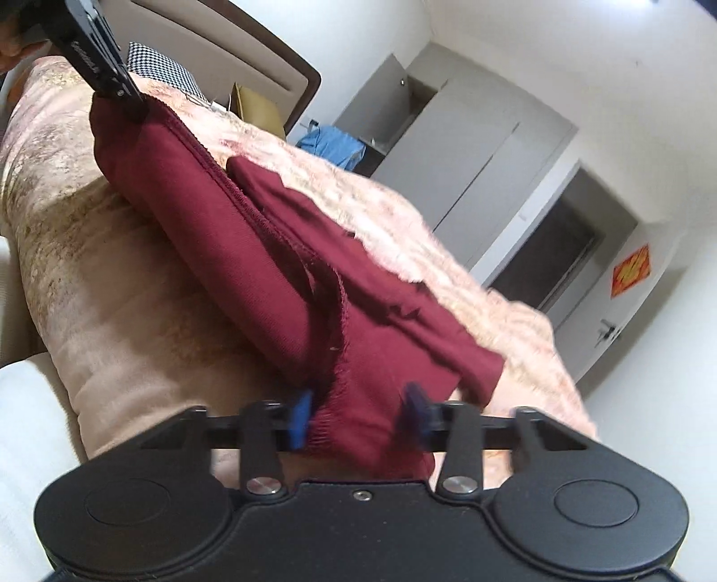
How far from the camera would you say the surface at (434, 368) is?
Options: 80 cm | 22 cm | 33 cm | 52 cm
33 cm
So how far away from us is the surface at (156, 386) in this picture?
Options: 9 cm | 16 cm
16 cm
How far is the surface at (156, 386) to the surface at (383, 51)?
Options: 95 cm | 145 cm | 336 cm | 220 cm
336 cm
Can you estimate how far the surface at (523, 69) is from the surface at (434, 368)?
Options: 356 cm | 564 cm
356 cm
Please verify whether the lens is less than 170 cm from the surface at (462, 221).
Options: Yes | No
No
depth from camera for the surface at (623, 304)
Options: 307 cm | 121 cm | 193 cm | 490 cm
193 cm
